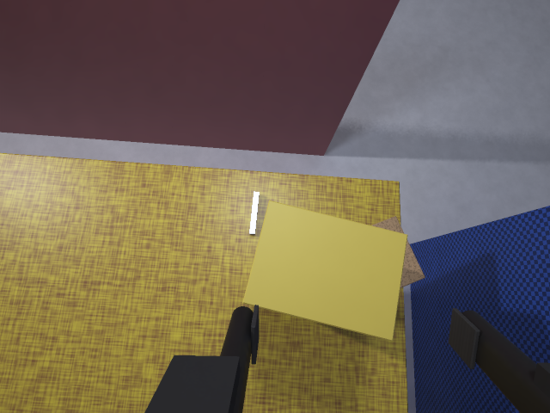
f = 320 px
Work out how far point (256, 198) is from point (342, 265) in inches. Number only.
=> 10.7
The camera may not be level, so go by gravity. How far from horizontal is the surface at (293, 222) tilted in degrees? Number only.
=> 0
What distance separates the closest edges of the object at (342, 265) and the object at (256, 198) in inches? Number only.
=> 0.8
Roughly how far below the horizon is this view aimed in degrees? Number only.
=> 76
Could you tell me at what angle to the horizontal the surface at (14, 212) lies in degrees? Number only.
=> 0
